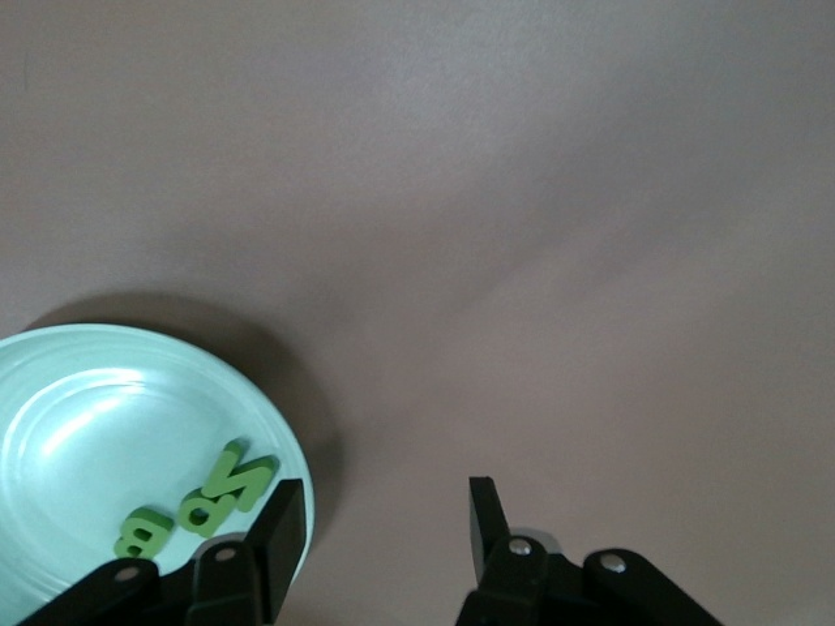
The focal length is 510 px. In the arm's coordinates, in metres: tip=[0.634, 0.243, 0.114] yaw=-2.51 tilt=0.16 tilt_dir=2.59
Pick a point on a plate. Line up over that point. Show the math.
Plate: at (120, 416)
Spot straight below the gripper: (384, 368)
Gap right in the picture ~ -0.141 m
Gap up in the picture ~ -0.020 m
Picture right, in the arm's axes = (cos(yaw), sin(yaw)) = (cos(-2.51), sin(-2.51)) = (-0.807, -0.590)
Picture up, in the arm's axes = (-sin(yaw), cos(yaw)) = (0.590, -0.807)
Move = gap right * picture right + gap up * picture up = -0.141 * (-0.807, -0.590) + (-0.020) * (0.590, -0.807) = (0.102, 0.099) m
Target = tip + move = (0.634, 0.243) + (0.102, 0.099) = (0.736, 0.342) m
Distance to move = sqrt(0.102**2 + 0.099**2) = 0.142 m
Lined up before the move (within 0.02 m)? 0.142 >= 0.02, so no
